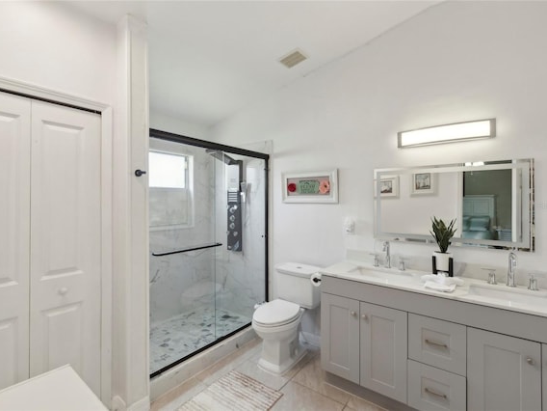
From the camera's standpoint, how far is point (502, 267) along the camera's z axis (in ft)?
6.08

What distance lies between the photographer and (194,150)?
2695 mm

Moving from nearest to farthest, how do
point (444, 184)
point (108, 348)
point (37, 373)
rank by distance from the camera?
1. point (37, 373)
2. point (108, 348)
3. point (444, 184)

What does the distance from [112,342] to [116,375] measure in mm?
220

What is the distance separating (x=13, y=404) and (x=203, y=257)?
1903 millimetres

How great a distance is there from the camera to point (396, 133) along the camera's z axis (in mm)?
2244

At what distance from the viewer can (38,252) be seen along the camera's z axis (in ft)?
4.80

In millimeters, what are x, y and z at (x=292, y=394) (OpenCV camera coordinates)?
(135, 1382, 1998)

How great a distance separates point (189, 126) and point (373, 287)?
265cm

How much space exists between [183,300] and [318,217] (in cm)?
170

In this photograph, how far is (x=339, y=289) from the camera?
6.64 ft

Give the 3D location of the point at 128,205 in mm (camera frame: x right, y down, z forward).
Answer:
(-900, -3, 1651)

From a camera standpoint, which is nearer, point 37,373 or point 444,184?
point 37,373

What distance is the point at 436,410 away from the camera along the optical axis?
1.65 m

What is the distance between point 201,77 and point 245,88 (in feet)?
1.56

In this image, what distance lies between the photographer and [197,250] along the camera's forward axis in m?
2.91

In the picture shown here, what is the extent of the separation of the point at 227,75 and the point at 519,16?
212 centimetres

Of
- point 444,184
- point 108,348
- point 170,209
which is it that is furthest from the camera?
point 170,209

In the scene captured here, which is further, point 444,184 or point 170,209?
point 170,209

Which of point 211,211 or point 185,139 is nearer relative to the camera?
point 185,139

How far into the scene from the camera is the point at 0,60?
52.1 inches

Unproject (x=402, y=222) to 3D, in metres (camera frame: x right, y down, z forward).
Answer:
(1.03, 0.14, 2.22)

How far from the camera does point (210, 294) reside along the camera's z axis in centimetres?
301
